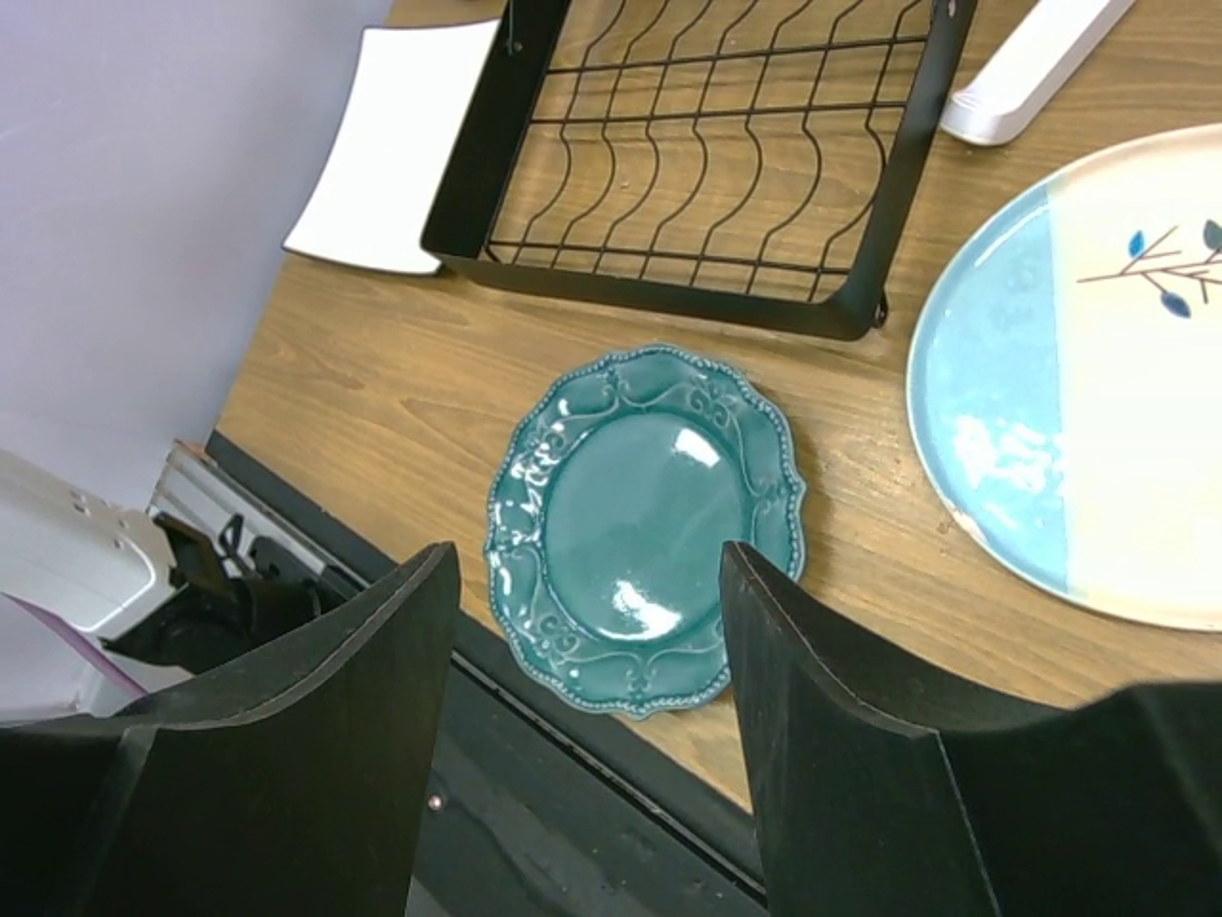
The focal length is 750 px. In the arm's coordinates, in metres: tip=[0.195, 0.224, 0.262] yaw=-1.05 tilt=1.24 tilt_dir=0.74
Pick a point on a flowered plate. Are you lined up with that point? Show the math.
Flowered plate: at (652, 459)
Where the gripper would land if it went straight down: (885, 634)
Gap right in the image ≈ -0.116 m
Gap up in the image ≈ 0.105 m
Image right, in the arm's axes = (cos(yaw), sin(yaw)) = (cos(-1.05), sin(-1.05)) = (0.498, -0.867)
Image up, in the arm's axes = (-sin(yaw), cos(yaw)) = (0.867, 0.498)
Move = gap right × image right + gap up × image up = -0.116 × (0.498, -0.867) + 0.105 × (0.867, 0.498) = (0.033, 0.153) m
Target = tip + move = (0.195, 0.224) + (0.033, 0.153) = (0.228, 0.377) m
Distance to move = √(0.033² + 0.153²) = 0.157 m
Lined up (within 0.02 m)? 0.157 ≥ 0.02, so no
